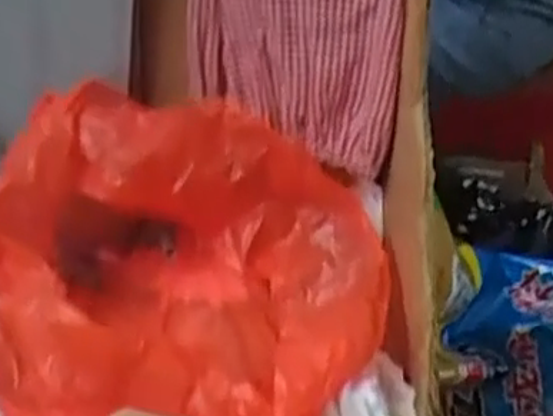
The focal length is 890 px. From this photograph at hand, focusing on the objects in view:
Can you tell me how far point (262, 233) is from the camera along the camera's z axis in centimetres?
52.2

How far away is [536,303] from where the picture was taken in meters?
0.934

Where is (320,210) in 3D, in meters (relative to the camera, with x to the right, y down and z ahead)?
(0.025, 0.002, 0.507)

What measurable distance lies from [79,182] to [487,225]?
0.697 meters

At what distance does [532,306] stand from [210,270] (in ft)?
1.681

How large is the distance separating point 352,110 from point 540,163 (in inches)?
36.76

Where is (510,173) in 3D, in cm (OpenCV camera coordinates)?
(31.4, -4.6, 120.1)

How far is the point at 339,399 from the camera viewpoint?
414mm

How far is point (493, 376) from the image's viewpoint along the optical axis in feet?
2.821

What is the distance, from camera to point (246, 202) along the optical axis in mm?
509

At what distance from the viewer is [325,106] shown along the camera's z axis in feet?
1.689

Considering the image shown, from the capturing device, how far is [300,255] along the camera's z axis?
513 millimetres

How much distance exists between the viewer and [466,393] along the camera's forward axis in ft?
2.865

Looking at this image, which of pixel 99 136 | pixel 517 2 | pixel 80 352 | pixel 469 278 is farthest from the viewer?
pixel 517 2

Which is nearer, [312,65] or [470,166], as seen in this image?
[312,65]

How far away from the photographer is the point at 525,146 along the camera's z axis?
52.55 inches

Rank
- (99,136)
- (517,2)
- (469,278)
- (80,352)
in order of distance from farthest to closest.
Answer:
(517,2) → (469,278) → (99,136) → (80,352)

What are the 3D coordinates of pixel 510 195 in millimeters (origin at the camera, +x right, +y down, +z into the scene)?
(317, -18, 1215)

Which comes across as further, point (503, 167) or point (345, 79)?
point (503, 167)

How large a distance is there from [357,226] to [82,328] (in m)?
0.175

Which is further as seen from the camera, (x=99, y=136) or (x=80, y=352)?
(x=99, y=136)

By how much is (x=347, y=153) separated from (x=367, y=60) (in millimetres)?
59

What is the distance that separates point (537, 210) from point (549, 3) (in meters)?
0.268
